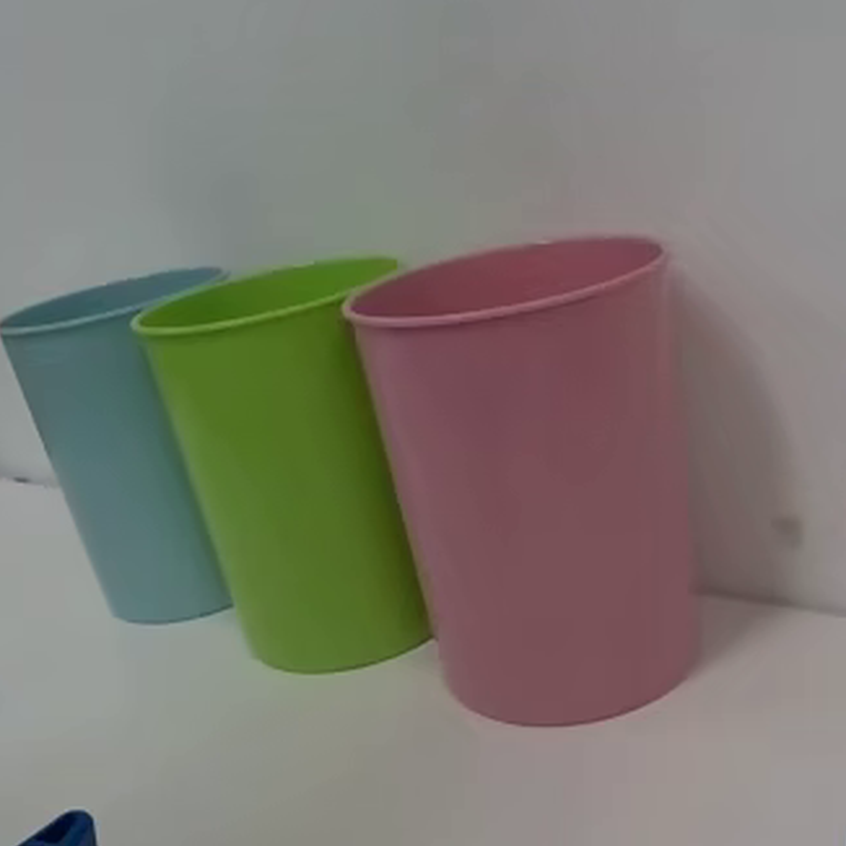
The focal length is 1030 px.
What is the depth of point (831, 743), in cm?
47.9
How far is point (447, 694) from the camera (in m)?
0.580
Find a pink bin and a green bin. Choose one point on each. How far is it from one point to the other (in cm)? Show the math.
Pink bin: at (538, 450), depth ≈ 46.4 cm
Green bin: at (273, 421), depth ≈ 55.4 cm
Gap in the image plane ≈ 13.9 cm
Depth gap = 55.4 - 46.4 = 9.0 cm
Total distance = √(gap in the image plane² + depth gap²) = √(13.9² + 9.0²) = 16.6 cm
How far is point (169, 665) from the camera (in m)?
0.672
